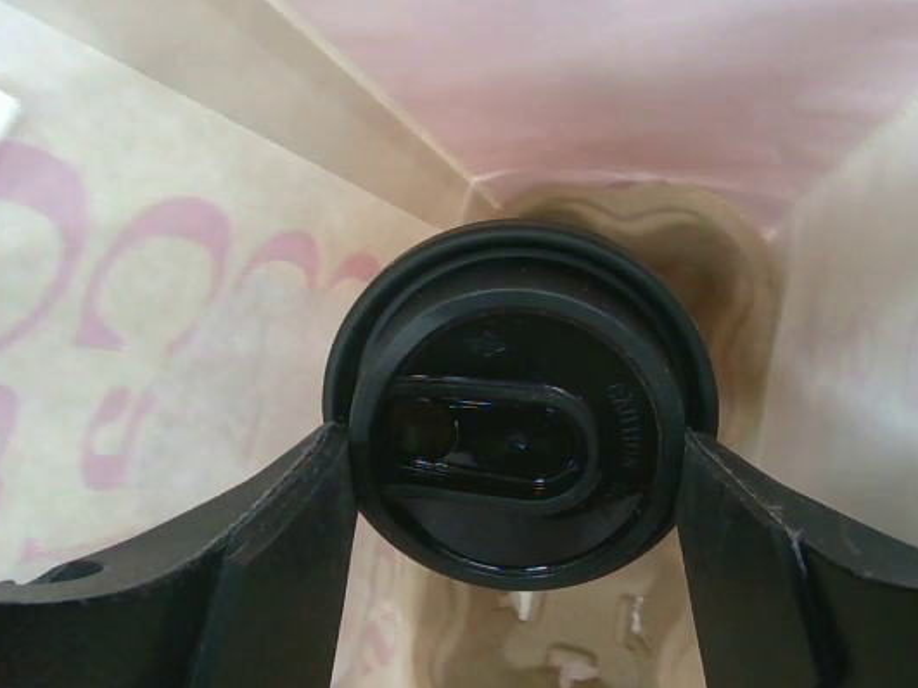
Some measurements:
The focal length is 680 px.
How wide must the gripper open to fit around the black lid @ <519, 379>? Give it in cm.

It measures about 7.5 centimetres.

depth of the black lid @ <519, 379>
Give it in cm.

13.7 centimetres.

